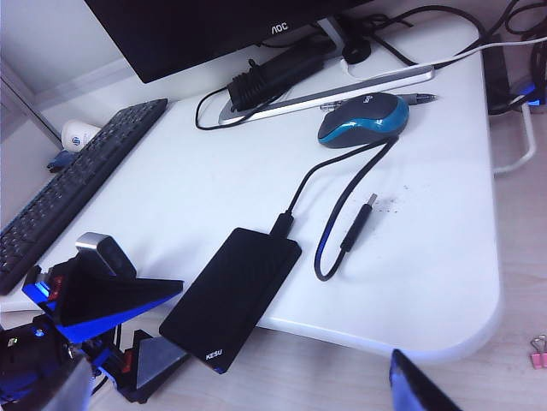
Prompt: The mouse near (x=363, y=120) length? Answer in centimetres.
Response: 9.3 centimetres.

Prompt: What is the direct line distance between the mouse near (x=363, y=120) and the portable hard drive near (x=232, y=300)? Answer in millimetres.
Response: 212 millimetres.

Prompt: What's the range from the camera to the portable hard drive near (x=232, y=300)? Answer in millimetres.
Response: 317 millimetres.

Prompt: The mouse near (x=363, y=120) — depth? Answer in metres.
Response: 0.382 metres.

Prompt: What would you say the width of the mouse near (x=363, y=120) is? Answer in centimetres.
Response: 5.0 centimetres.

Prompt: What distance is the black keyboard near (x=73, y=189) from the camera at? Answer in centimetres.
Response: 61.2 centimetres.

